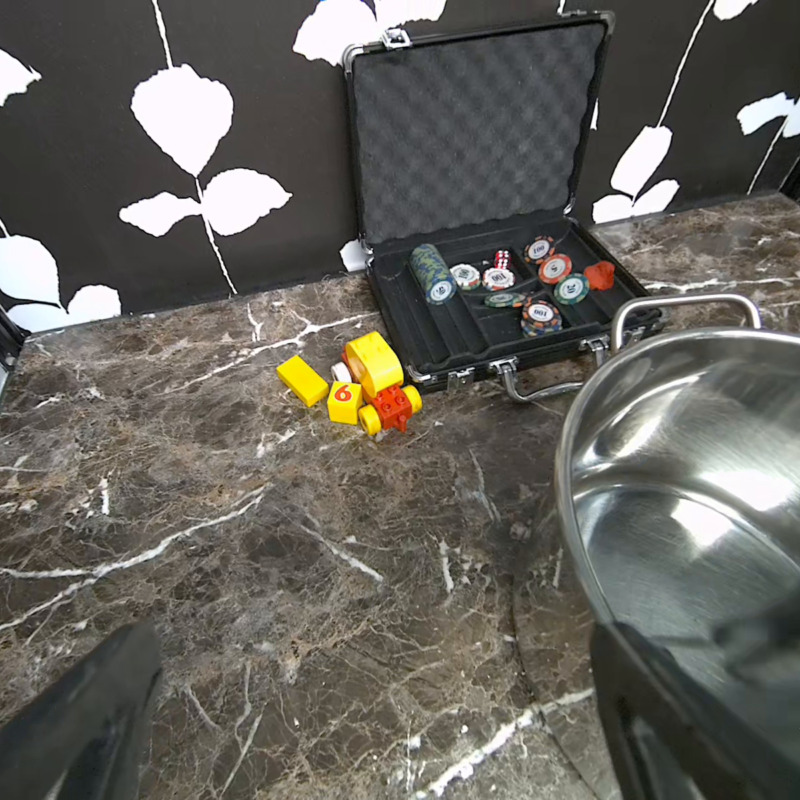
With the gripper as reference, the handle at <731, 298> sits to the right.
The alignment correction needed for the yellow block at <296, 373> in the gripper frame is 8.2 cm left and 11.9 cm down.
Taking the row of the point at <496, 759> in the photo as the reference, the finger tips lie above it.
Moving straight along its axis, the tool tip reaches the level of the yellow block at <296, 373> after 38.0 cm.
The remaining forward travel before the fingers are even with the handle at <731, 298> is 23.1 cm.
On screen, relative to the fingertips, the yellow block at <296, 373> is higher.
